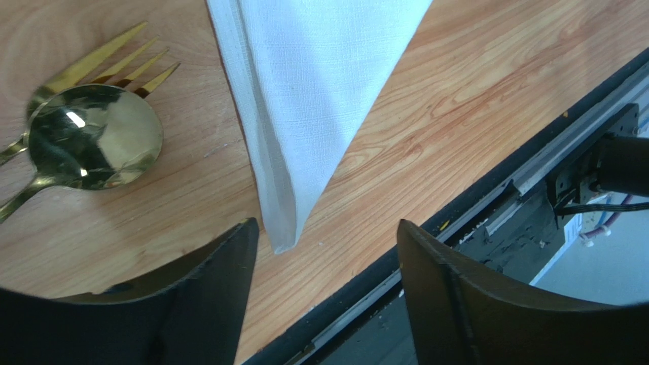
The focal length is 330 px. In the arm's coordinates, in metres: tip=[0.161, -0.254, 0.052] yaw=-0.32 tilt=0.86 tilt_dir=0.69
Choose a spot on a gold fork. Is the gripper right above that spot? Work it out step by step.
Gold fork: pixel (84, 66)
Spot straight below the gripper: (287, 207)
Offset right in the picture ≈ -0.087 m
Offset up in the picture ≈ 0.067 m
Picture right, in the arm's axes = (cos(yaw), sin(yaw)) = (cos(-0.32), sin(-0.32)) = (0.949, -0.315)
Picture up, in the arm's axes = (-sin(yaw), cos(yaw)) = (0.315, 0.949)
Move = offset right × picture right + offset up × picture up = -0.087 × (0.949, -0.315) + 0.067 × (0.315, 0.949) = (-0.061, 0.091) m
Target = tip + move = (0.161, -0.254) + (-0.061, 0.091) = (0.100, -0.163) m
Distance to move = √((-0.061)² + 0.091²) = 0.110 m
Lined up (within 0.02 m)? 0.110 ≥ 0.02, so no
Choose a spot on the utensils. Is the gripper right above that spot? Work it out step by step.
Utensils: pixel (83, 114)
Spot straight below the gripper: (287, 207)
Offset right in the picture ≈ -0.088 m
Offset up in the picture ≈ 0.049 m
Picture right, in the arm's axes = (cos(yaw), sin(yaw)) = (cos(-0.32), sin(-0.32)) = (0.949, -0.315)
Picture up, in the arm's axes = (-sin(yaw), cos(yaw)) = (0.315, 0.949)
Move = offset right × picture right + offset up × picture up = -0.088 × (0.949, -0.315) + 0.049 × (0.315, 0.949) = (-0.068, 0.074) m
Target = tip + move = (0.161, -0.254) + (-0.068, 0.074) = (0.093, -0.180) m
Distance to move = √((-0.068)² + 0.074²) = 0.100 m
Lined up (within 0.02 m)? 0.100 ≥ 0.02, so no
